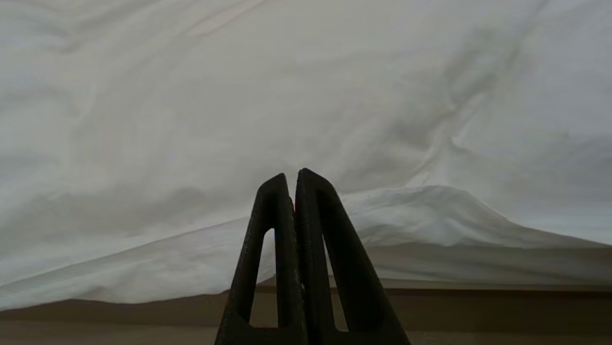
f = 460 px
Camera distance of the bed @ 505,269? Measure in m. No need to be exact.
around 0.39 meters
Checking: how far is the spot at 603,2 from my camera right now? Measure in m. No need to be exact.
around 0.35 meters
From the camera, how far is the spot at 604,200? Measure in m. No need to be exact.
around 0.35 meters
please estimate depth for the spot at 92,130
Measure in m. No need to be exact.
around 0.32 meters
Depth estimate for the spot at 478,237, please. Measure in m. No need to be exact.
around 0.36 meters
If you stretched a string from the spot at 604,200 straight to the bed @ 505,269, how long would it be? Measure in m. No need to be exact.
around 0.08 meters
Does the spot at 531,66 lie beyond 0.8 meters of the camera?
no
